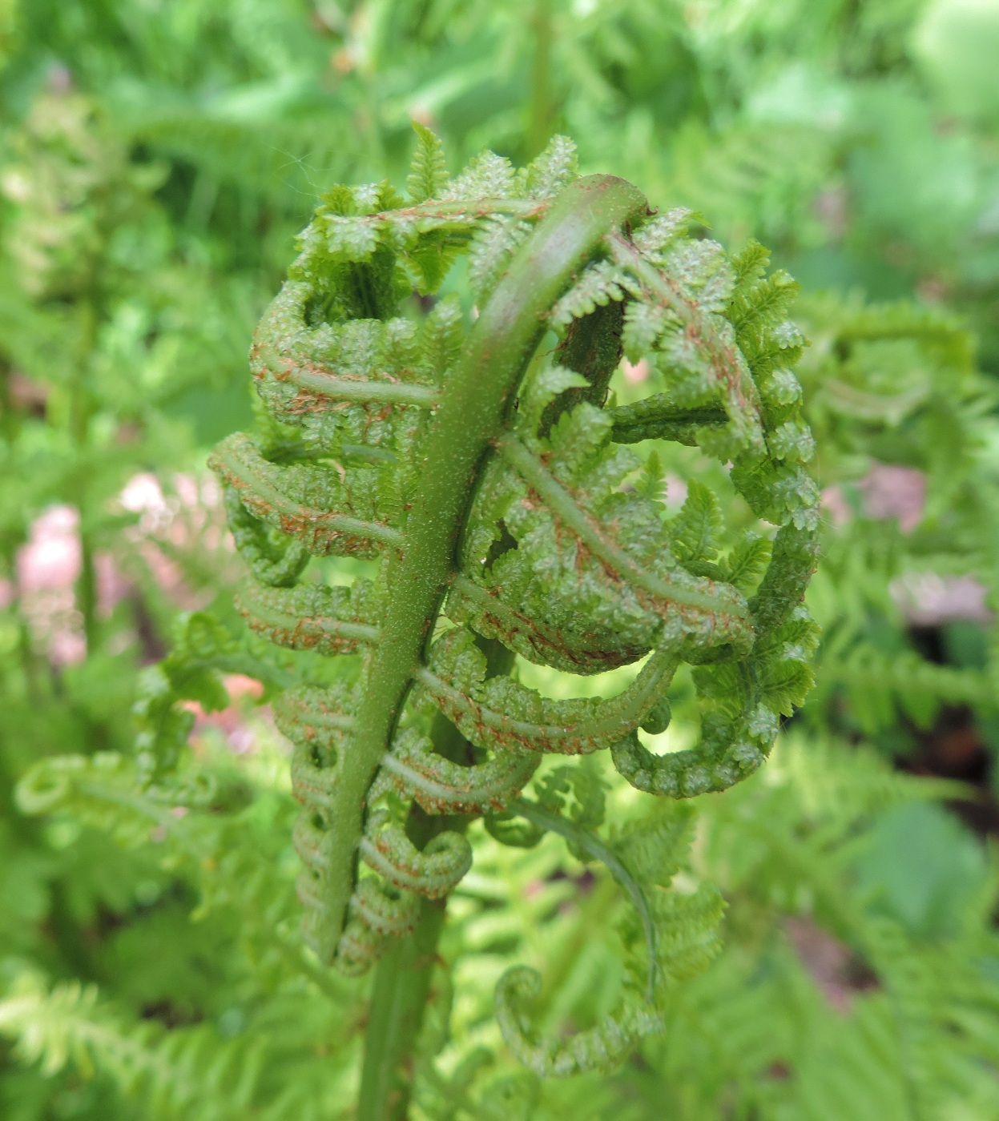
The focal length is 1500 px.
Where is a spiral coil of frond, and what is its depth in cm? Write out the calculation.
Position in the image: (509, 513)
Endpoints: (354, 971), (569, 150)
Size in pixels = √((569 − 354)² + (971 − 150)²) = 849 px
True size ≈ 9.3 cm
Distance = focal length × true size / size in pixels = 1500 × 9.3 / 849 = 16.4 cm
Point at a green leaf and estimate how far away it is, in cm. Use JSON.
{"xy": [696, 524], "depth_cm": 16.4}
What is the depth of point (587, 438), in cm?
15.3
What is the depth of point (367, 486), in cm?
16.8
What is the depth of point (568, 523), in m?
0.155
